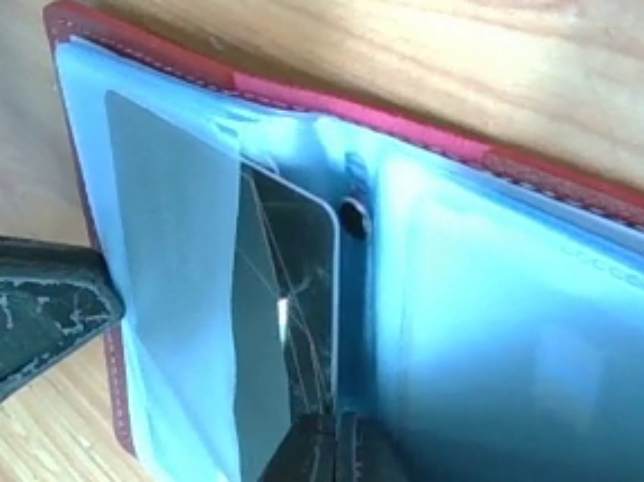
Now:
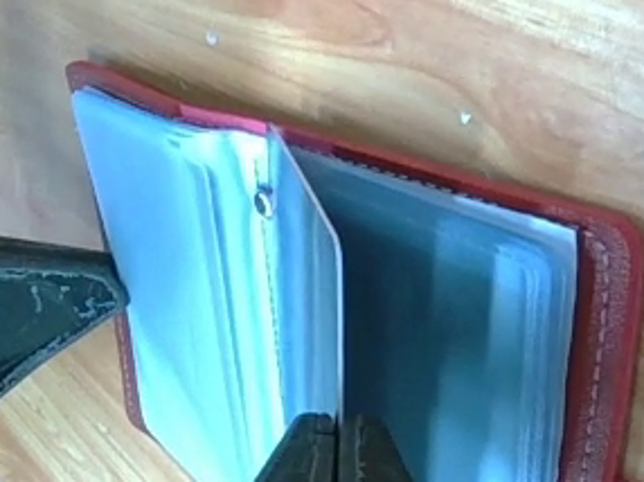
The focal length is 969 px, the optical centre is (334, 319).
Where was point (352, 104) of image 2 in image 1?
[495, 93]
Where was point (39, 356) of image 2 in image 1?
[12, 383]
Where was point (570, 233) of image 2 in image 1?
out of view
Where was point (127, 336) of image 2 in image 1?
[118, 346]
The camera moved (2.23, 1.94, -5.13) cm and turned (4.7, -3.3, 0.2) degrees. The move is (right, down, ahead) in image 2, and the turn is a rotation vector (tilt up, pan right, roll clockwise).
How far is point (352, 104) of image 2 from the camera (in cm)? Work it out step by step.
In image 1: (495, 93)
Lens distortion: small
With the camera's turn undone = (495, 93) rotated by (-4.7, 3.3, -0.2) degrees = (549, 173)
Disparity in x = 549 - 352 = 197 px
Pixels from centre = 549 - 334 = 215 px
Depth = (focal length * move right - pixels from centre * move ahead) / disparity = (969 * 2.23 - 215 * (-5.13)) / 197 = (2160.87 - (-1102.95)) / 197 = 3263.82 / 197 = 16.6 cm
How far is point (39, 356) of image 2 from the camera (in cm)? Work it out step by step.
In image 1: (12, 383)
Lens distortion: small
With the camera's turn undone = (12, 383) rotated by (-4.7, 3.3, -0.2) degrees = (71, 463)
Disparity in y = 463 - 356 = 107 px
Pixels from centre = 463 - 319 = 144 px
Depth = (focal length * move down - pixels from centre * move ahead) / disparity = (969 * 1.94 - 144 * (-5.13)) / 107 = (1879.86 - (-738.72)) / 107 = 2618.58 / 107 = 24.5 cm
